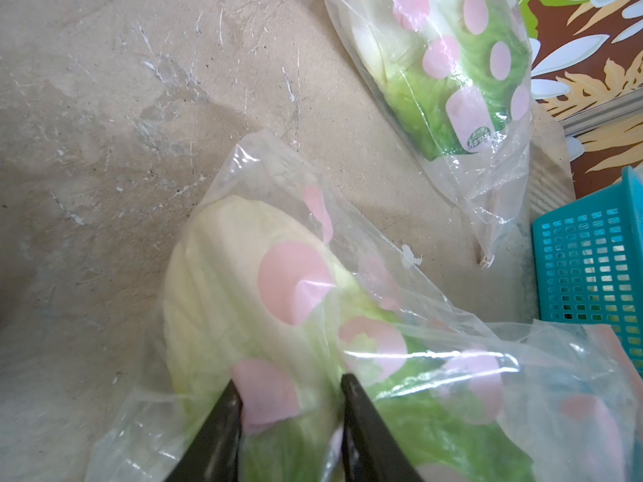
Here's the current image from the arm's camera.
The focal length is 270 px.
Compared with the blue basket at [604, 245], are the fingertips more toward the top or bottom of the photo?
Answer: Bottom
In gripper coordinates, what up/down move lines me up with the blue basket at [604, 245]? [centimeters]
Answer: Down: 6.3 cm
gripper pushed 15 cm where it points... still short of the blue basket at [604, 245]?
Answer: Yes
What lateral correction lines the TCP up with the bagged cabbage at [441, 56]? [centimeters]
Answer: Right: 10.6 cm
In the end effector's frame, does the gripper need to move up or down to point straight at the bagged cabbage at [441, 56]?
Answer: Up
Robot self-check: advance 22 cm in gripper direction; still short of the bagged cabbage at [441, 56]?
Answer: No
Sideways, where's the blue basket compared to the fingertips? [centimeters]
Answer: Right: 36.6 cm
